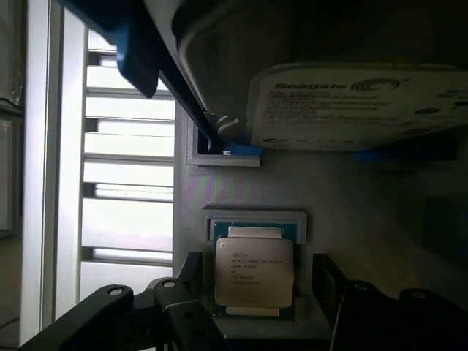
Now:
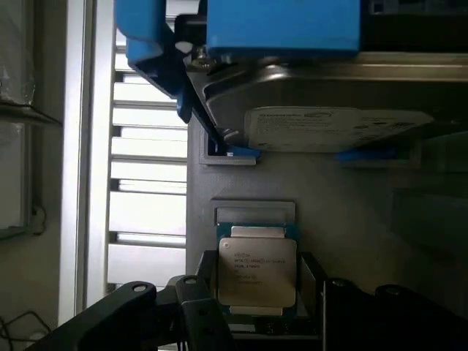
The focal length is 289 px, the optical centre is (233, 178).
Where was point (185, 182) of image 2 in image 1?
[172, 187]
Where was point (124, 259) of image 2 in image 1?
[100, 279]
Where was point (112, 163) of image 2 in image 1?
[86, 163]
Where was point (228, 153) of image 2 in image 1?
[224, 152]
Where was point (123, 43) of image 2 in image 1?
hidden
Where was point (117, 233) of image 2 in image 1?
[92, 249]
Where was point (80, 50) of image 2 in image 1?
[45, 25]
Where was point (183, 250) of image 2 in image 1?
[170, 268]
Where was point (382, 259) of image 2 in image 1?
[411, 281]
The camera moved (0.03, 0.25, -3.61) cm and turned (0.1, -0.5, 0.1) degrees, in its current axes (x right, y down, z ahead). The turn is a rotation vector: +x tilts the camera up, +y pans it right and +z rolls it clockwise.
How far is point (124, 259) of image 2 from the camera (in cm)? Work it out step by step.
Match in image 1: (100, 279)
Lens distortion: small
With the camera's turn undone = (100, 279) rotated by (-0.1, 0.5, -0.1) degrees = (103, 279)
Shift in x = 103 − 124 = -21 px
Pixels from centre = 103 − 233 = -130 px
Depth = (focal length × move right − pixels from centre × move ahead) / shift = (289 × 0.03 − (-130) × (-3.61)) / (-21) = (8.67 − 469.3) / (-21) = -460.63 / (-21) = 21.9 cm
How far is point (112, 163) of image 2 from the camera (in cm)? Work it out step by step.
Match in image 1: (86, 163)
Lens distortion: small
With the camera's turn undone = (86, 163) rotated by (-0.1, 0.5, -0.1) degrees = (89, 164)
Shift in x = 89 − 112 = -23 px
Pixels from centre = 89 − 233 = -144 px
Depth = (focal length × move right − pixels from centre × move ahead) / shift = (289 × 0.03 − (-144) × (-3.61)) / (-23) = (8.67 − 519.84) / (-23) = -511.17 / (-23) = 22.2 cm
